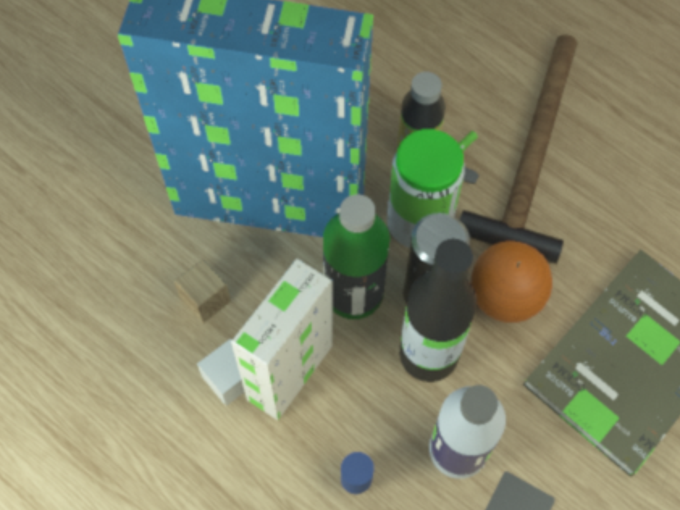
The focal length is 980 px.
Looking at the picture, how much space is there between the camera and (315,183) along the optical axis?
36.48 inches

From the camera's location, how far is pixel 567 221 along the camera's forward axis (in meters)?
1.04

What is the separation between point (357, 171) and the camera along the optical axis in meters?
0.89

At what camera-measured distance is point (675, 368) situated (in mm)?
953

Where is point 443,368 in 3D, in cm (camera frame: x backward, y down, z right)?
(-93.2, 10.8, 9.9)

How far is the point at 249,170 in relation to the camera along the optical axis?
0.93 m

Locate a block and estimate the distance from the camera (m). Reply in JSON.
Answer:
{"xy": [202, 291], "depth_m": 0.955}

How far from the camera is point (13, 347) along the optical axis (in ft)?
3.22

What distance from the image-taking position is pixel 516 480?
3.030 ft

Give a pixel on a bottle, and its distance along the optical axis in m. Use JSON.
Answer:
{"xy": [356, 259], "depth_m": 0.872}

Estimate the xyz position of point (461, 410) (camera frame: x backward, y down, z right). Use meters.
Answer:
(-0.807, 0.128, 0.100)

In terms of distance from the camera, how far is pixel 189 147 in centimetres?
90.7
